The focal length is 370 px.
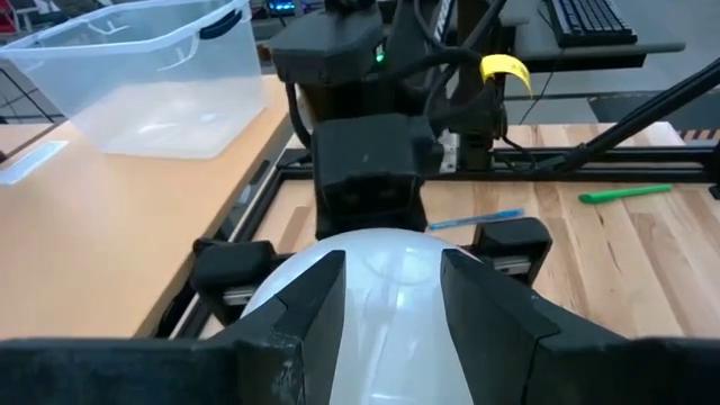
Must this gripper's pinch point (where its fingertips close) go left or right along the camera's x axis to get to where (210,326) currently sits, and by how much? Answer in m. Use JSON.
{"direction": "left", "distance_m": 0.208}

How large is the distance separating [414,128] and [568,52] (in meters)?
0.767

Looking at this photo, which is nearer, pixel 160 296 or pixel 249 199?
pixel 160 296

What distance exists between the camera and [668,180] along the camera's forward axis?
20.73 inches

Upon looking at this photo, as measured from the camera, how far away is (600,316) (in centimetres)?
40.9

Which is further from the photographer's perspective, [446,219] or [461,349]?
[446,219]

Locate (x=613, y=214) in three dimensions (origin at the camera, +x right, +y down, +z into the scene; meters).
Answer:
(0.352, 0.013, 0.506)

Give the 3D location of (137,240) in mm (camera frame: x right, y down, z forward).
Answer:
(-347, 54, 557)

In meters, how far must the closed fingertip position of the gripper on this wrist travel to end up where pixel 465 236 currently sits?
0.424

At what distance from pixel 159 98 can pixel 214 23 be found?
0.167 meters

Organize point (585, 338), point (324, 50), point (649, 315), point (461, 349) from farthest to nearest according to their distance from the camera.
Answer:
point (649, 315)
point (324, 50)
point (461, 349)
point (585, 338)

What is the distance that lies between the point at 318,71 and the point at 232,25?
1.647ft

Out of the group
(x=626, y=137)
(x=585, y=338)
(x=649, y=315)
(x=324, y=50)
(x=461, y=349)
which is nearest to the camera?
(x=585, y=338)

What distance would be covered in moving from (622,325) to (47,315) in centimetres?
71.4

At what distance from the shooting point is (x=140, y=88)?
24.34 inches

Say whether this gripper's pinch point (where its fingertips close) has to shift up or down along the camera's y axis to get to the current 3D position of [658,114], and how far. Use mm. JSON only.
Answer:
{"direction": "up", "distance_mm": 144}

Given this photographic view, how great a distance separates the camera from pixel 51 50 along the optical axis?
573mm

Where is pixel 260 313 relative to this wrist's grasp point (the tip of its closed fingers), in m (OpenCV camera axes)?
(-0.029, 0.001, -0.043)

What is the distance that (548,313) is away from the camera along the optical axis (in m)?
0.067

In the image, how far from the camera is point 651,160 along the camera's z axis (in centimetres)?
54.6

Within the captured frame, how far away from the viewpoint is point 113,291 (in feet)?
1.616

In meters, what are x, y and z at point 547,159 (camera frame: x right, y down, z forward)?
(0.296, -0.074, 0.581)

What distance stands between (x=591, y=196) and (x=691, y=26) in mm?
552

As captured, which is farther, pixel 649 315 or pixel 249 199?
pixel 249 199

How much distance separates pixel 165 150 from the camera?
0.708 meters

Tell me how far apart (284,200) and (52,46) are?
47.3 cm

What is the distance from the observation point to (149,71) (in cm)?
58.9
